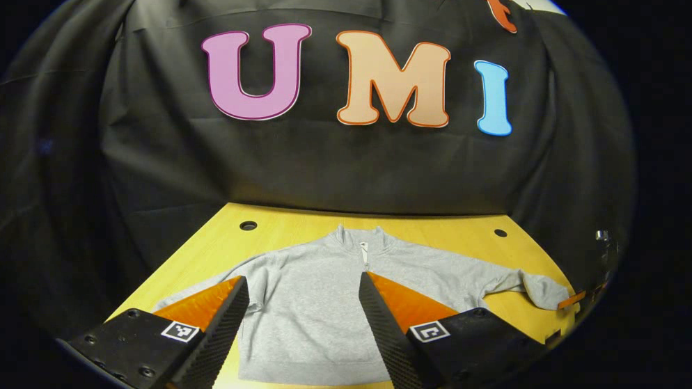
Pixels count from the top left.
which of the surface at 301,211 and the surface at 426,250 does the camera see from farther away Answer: the surface at 301,211
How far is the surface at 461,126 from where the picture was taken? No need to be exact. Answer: 587 mm
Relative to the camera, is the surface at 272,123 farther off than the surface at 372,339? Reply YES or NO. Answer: YES
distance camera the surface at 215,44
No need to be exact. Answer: 397 mm
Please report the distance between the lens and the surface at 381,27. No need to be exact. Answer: 433 mm
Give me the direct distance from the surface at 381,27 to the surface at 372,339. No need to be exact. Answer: 787 mm
